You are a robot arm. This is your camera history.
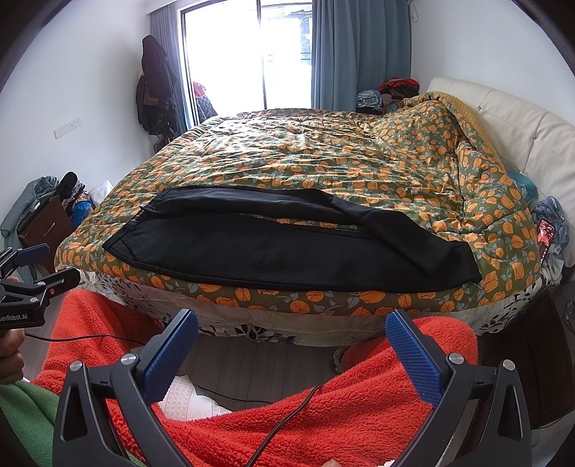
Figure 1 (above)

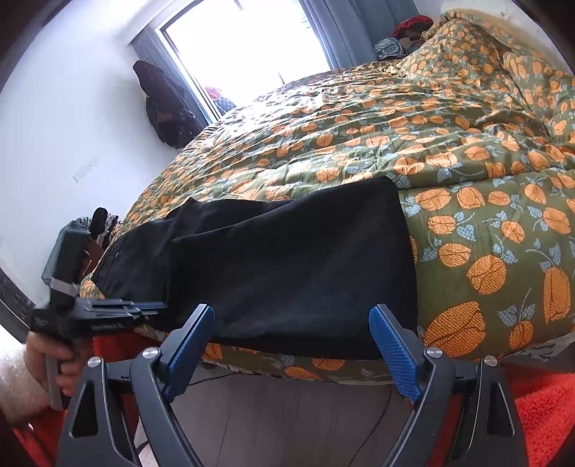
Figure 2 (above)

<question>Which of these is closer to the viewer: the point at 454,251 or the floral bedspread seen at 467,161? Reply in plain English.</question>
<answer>The point at 454,251 is nearer.</answer>
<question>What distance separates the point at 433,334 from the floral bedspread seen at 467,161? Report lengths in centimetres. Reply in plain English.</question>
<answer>Roughly 22.4 cm.</answer>
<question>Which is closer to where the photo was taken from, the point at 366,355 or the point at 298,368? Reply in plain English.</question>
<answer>Going with the point at 366,355.</answer>
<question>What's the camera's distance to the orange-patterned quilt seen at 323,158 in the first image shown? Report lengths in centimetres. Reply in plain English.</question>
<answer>I'd say 83.4 cm.</answer>
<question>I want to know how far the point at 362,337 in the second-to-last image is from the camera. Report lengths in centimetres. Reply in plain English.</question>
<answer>It's 52.3 cm away.</answer>
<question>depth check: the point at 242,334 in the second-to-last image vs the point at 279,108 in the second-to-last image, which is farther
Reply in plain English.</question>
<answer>The point at 279,108 in the second-to-last image is more distant.</answer>
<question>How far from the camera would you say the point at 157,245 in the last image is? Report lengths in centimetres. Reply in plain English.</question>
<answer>The point at 157,245 in the last image sits about 36.0 cm away.</answer>
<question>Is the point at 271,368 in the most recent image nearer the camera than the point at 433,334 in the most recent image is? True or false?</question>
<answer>false</answer>
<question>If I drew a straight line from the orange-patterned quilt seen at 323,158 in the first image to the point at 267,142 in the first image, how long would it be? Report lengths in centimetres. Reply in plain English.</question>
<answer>Somewhere around 35.1 cm.</answer>
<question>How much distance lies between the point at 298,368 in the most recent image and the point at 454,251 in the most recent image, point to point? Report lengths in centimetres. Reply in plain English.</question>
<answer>That's roughly 16.9 cm.</answer>
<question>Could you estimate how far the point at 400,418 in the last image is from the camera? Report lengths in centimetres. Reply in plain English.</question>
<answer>Its depth is about 37.7 cm.</answer>
